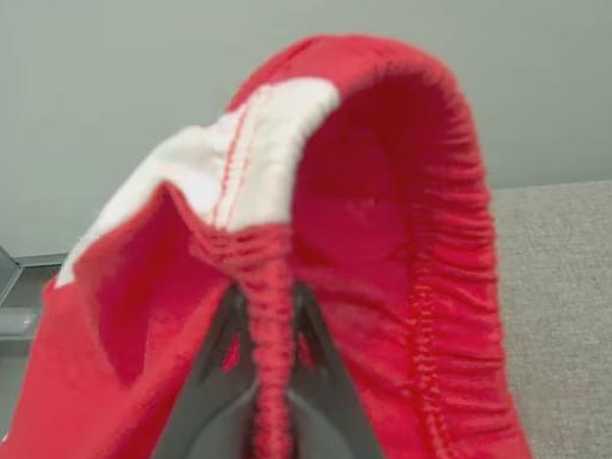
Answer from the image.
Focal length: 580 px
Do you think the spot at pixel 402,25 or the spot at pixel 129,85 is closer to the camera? The spot at pixel 402,25.
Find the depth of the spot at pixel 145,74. Approximately 561 mm.
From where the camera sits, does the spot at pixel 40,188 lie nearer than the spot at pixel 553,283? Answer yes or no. No.
